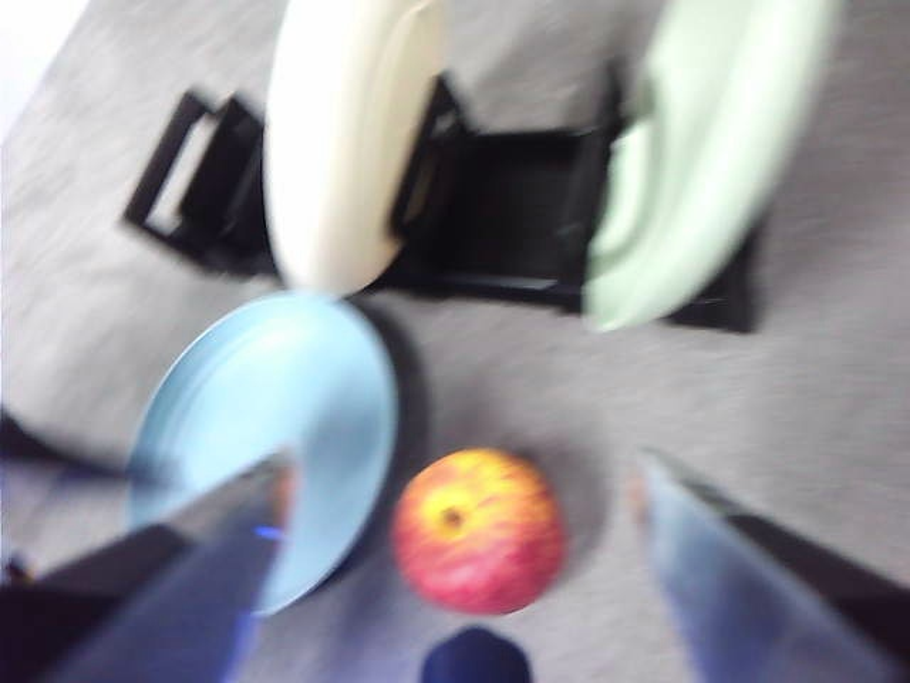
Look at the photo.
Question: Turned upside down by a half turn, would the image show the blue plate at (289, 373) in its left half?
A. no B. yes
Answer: A

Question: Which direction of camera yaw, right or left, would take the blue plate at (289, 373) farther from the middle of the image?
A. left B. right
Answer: B

